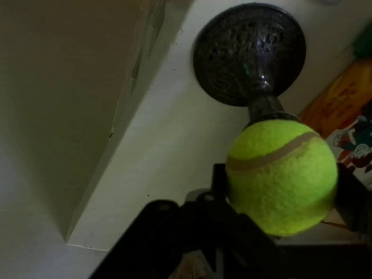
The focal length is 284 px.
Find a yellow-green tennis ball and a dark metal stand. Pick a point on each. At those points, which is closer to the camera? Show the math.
Yellow-green tennis ball: at (282, 178), depth ≈ 13.3 cm
Dark metal stand: at (245, 54), depth ≈ 21.4 cm
Comparison: 13.3 < 21.4
Closer to the camera: yellow-green tennis ball
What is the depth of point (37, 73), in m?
0.62
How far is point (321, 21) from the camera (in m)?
0.22
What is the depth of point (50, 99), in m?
0.59
